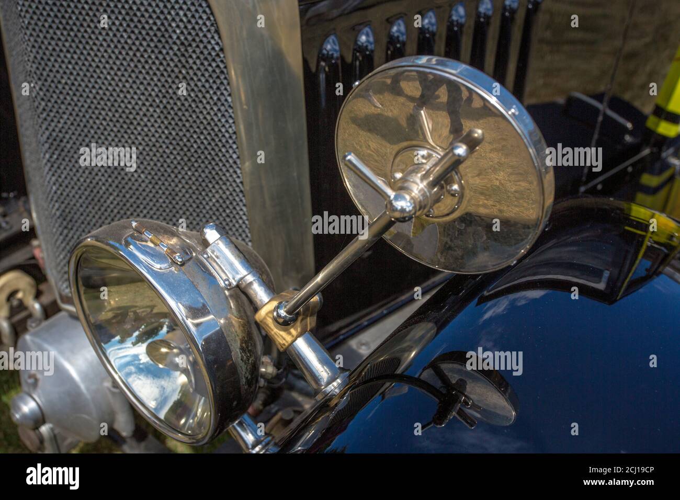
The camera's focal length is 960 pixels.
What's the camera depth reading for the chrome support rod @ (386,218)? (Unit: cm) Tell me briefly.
About 74.1 centimeters.
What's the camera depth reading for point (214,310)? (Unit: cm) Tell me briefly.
About 80.8 centimeters.
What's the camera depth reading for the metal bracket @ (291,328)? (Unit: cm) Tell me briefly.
About 82.8 centimeters.
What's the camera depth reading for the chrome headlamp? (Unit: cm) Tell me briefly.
About 90.2 centimeters.
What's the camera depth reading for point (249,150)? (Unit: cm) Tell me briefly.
About 100.1 centimeters.
